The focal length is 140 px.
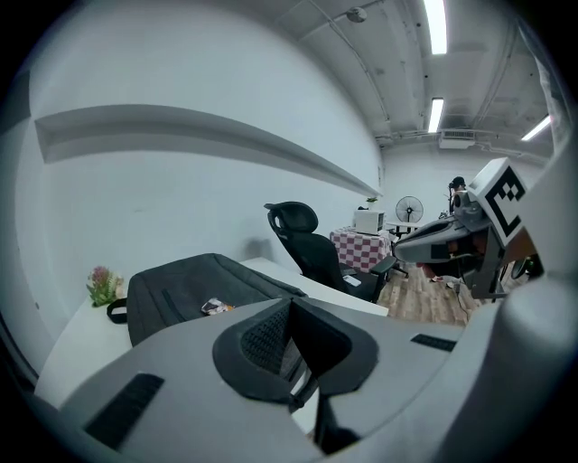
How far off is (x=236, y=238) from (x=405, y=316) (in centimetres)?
164.5

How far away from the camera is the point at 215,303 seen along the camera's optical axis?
25.4cm

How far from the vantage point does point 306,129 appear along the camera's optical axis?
0.944 m

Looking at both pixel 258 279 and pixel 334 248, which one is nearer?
pixel 258 279

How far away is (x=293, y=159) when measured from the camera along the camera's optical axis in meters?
1.086

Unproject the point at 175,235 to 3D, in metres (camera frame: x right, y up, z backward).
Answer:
(-0.557, -0.019, -0.555)

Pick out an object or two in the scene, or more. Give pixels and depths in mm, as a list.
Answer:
- bag (195, 290): 274 mm

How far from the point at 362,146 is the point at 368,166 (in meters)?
0.453

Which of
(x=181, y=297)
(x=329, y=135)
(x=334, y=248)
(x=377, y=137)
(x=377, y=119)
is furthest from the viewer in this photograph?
(x=377, y=137)

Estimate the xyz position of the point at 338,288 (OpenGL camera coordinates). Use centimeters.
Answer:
(24.5, -28.5, -63.8)

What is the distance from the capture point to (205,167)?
62.1 centimetres

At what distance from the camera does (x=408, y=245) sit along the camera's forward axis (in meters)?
0.146

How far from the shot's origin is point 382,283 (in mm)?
718

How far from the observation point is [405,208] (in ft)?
10.290

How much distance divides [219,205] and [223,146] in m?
0.347

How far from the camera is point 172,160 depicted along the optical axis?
0.496 metres

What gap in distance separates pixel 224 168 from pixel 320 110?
114.8 cm

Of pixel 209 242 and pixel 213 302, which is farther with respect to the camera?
pixel 209 242
